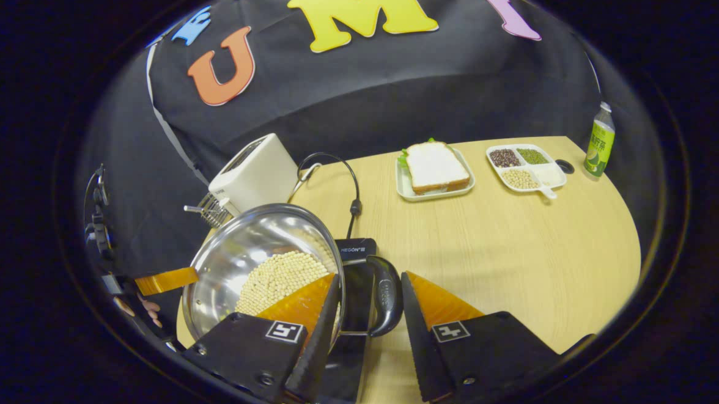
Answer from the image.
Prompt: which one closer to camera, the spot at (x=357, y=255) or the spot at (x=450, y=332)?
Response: spot at (x=450, y=332)

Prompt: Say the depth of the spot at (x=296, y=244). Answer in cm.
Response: 24.6

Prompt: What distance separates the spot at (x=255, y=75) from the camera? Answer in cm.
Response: 42.1

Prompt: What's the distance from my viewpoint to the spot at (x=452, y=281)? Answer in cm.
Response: 22.2

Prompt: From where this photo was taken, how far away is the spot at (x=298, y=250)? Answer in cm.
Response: 24.3

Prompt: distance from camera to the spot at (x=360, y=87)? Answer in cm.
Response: 46.4

